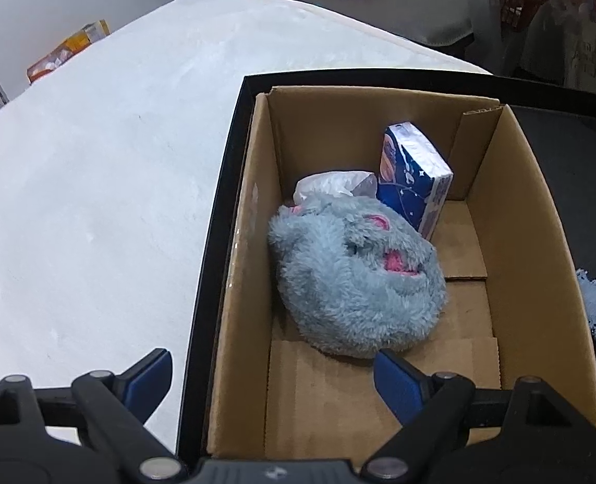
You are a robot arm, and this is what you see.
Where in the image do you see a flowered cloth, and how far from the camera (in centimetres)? I can't find the flowered cloth in this picture.
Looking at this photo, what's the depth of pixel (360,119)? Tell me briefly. Close to 23.2 centimeters.
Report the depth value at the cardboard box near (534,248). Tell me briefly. It's about 18.0 centimeters away.
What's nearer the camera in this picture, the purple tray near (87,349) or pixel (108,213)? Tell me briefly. I can't see the purple tray here.
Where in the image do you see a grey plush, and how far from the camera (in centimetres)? (357,279), 18.1 centimeters
